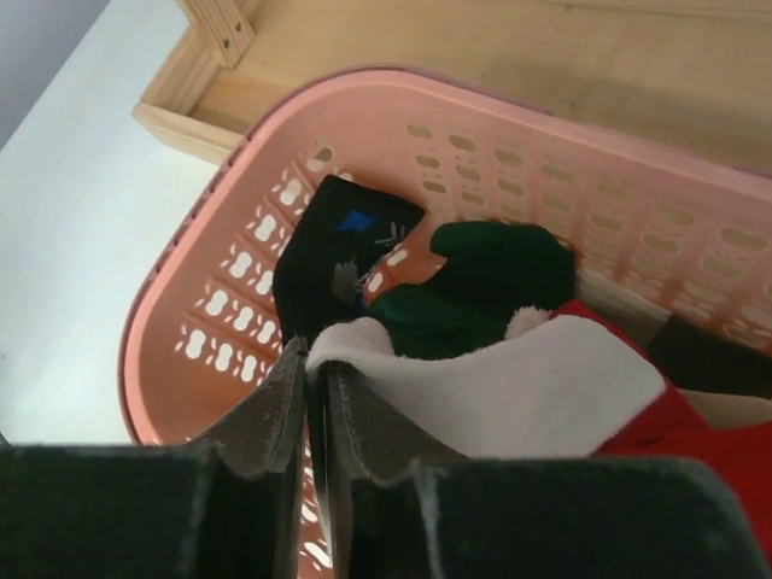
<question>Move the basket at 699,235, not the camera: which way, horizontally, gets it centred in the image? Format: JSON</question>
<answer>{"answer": "left"}</answer>
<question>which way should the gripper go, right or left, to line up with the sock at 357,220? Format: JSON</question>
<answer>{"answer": "right"}</answer>
